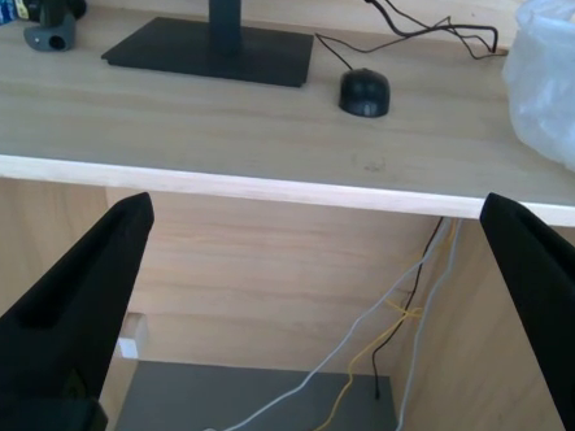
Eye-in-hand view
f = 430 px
[request] Depth reading at point (393,381)? Use inches.
[reply] I'd say 44.2 inches.
[request] Of point (123,39) and point (151,286), which sits deeper in the scene?
[reply] My answer is point (151,286).
[request] Estimate depth: point (530,12). Use inches.
[reply] Point (530,12) sits about 18.2 inches away.
[request] Let me know the depth of point (42,139). Use inches.
[reply] About 13.5 inches from the camera.
[request] How far off is point (5,408) from whoever took this picture? Use inches.
[reply] It's about 2.5 inches away.
[request] Can you tell how far point (414,329) is from the camera? Use inches.
[reply] 40.5 inches or so.
[request] How far apart, point to point, are point (393,381) and point (414,329)? Use inches.
[reply] Around 7.5 inches.
[request] Give an estimate of the distance between point (42,139) and point (123,39). Use inches.
[reply] Roughly 9.8 inches in a straight line.
